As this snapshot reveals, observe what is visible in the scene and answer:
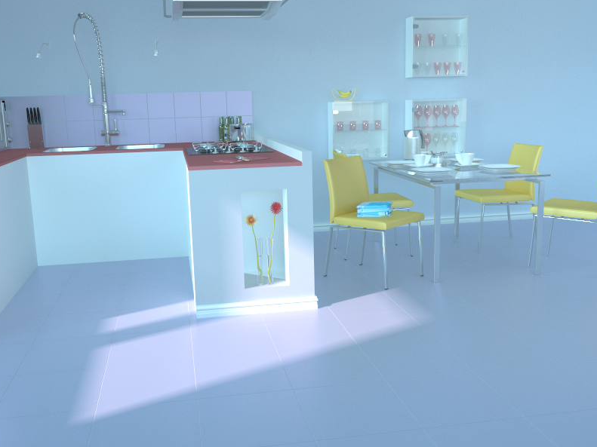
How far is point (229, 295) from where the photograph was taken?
131 inches

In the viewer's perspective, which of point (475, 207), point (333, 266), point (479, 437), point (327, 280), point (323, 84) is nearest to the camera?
point (479, 437)

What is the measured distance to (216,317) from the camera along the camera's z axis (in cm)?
330

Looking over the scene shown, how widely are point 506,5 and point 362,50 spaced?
4.02ft

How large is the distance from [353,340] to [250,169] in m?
0.95

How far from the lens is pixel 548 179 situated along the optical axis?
225 inches

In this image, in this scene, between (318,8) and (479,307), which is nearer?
(479,307)

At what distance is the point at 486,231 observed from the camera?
525 centimetres

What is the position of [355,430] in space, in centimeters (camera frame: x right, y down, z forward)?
(18, 67, 214)

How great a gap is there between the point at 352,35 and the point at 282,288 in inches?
102

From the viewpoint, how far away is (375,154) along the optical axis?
5.22m

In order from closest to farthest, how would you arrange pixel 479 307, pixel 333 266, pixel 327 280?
pixel 479 307 < pixel 327 280 < pixel 333 266

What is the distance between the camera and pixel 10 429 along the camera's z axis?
220cm

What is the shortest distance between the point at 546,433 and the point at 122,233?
3.18 metres

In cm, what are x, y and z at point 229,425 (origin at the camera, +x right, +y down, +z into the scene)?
(-23, 67, 220)

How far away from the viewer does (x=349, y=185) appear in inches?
159

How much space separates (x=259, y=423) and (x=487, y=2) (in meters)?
4.26

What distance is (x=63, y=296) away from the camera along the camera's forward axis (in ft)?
12.2

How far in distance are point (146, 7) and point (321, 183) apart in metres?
1.85

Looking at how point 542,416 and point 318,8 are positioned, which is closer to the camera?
point 542,416

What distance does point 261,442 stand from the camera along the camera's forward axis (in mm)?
2079

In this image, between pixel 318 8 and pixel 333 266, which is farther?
pixel 318 8

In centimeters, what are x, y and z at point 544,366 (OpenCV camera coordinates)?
(96, 56, 262)
